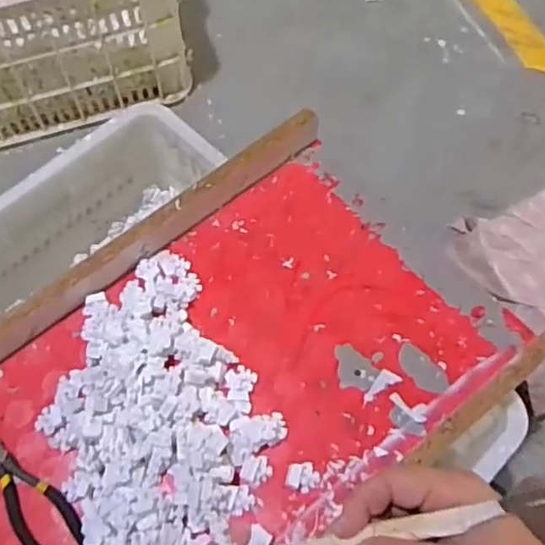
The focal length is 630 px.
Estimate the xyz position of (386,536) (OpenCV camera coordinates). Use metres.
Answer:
(0.061, 0.143, 0.347)

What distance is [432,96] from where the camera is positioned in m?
1.237

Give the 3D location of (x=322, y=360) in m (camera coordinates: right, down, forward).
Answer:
(0.051, 0.090, 0.655)

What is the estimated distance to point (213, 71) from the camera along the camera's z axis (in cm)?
124.3

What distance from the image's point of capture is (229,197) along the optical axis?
73.2 cm

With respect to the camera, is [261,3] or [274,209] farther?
[261,3]

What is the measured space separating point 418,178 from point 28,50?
69.9cm

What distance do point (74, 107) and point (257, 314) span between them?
674mm

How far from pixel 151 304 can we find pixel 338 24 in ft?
2.910

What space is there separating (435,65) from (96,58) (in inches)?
25.33

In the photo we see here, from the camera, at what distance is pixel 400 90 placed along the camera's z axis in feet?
4.081

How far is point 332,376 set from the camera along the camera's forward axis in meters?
0.646

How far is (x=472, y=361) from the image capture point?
65.0 centimetres

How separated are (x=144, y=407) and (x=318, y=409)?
0.561ft

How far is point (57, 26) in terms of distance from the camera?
1001 millimetres

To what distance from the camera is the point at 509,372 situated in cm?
60.7

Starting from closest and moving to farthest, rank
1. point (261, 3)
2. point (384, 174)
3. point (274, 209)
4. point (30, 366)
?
point (30, 366) < point (274, 209) < point (384, 174) < point (261, 3)

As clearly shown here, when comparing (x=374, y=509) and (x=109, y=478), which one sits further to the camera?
(x=109, y=478)

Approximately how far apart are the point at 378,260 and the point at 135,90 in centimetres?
66.2

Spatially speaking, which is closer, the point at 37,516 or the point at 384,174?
the point at 37,516

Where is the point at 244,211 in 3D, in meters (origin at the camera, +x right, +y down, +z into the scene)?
(-0.033, -0.071, 0.736)

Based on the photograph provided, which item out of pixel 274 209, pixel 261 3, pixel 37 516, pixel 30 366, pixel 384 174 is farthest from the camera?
pixel 261 3

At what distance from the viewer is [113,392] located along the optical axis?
609 millimetres
